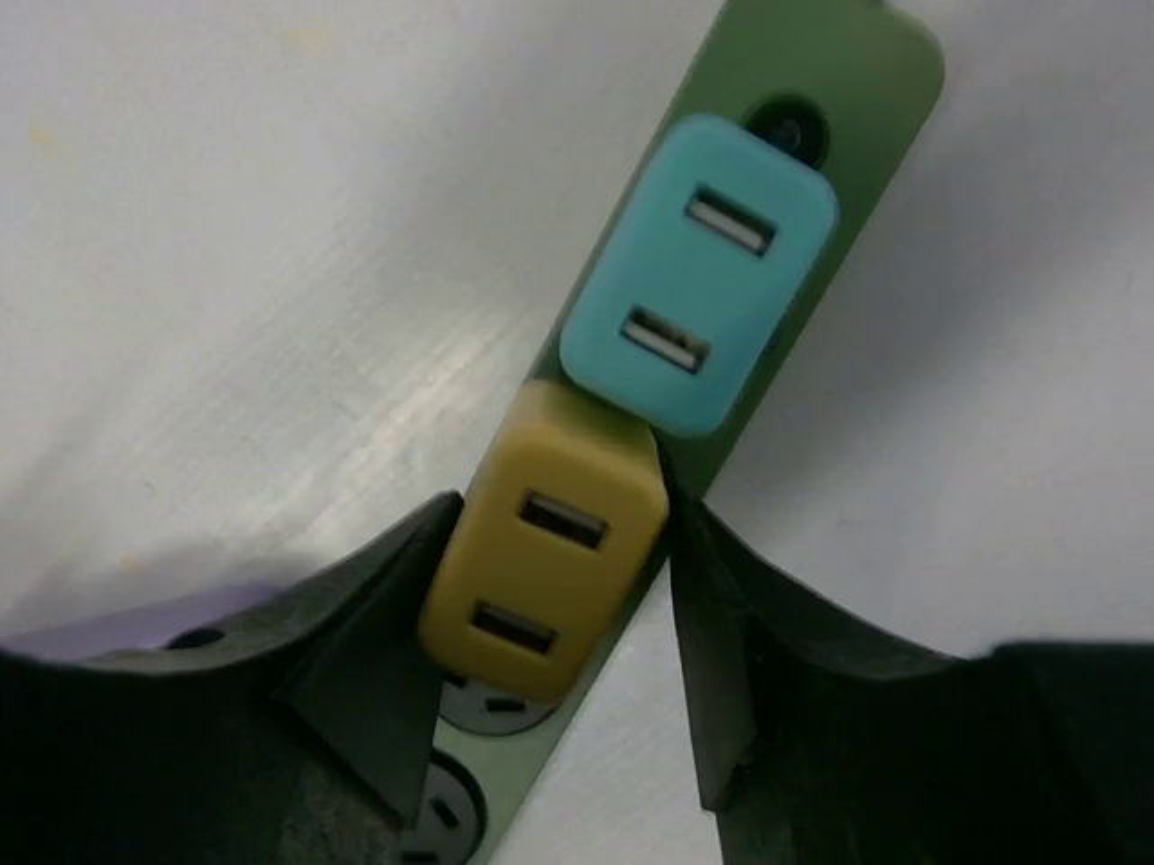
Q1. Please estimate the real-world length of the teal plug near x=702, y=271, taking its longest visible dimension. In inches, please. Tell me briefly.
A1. Roughly 1.6 in at its longest.

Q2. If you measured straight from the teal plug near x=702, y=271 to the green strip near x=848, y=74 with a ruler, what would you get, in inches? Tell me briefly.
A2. I'd say 2.8 in.

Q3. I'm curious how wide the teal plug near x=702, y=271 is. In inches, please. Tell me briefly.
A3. Around 1.0 in, I'd say.

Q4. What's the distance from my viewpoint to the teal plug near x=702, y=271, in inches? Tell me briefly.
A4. 3.7 in, roughly.

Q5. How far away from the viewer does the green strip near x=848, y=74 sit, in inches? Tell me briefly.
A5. Roughly 5.3 in.

